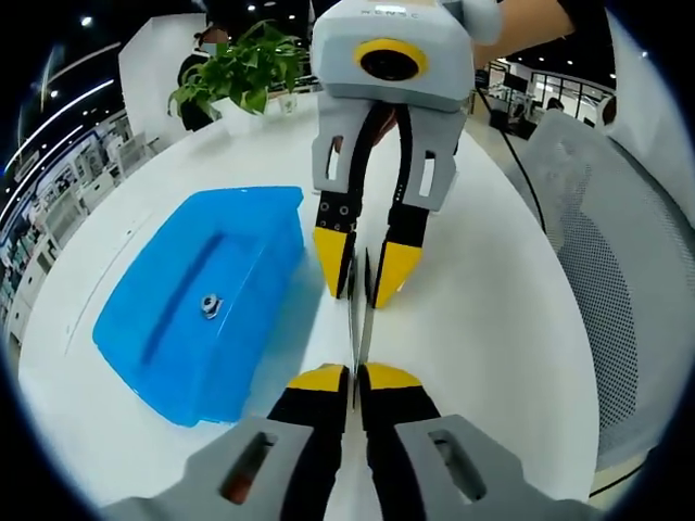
Input: Which of the spot at (261, 97) or the spot at (446, 244) is the shorter distance from the camera? Answer in a sentence.
Output: The spot at (446, 244) is closer.
Input: Which of these is closer to the viewer: the spot at (482, 150) or the spot at (210, 406)? Answer in a sentence.
Output: The spot at (210, 406) is nearer the lens.
Input: depth check: the spot at (212, 405) vs the spot at (353, 424), which is farther
Answer in a sentence.
Output: The spot at (353, 424) is deeper.
